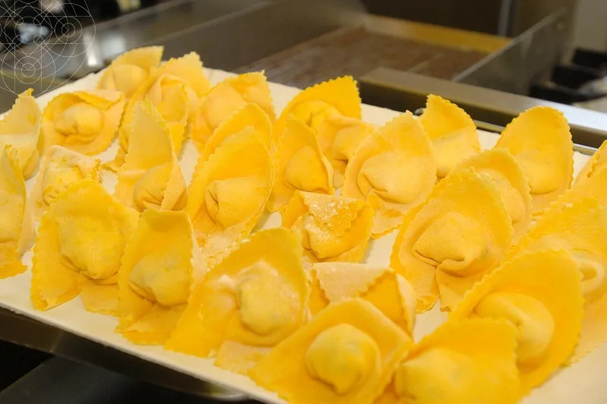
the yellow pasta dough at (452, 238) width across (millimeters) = 44
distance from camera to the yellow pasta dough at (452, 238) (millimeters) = 413
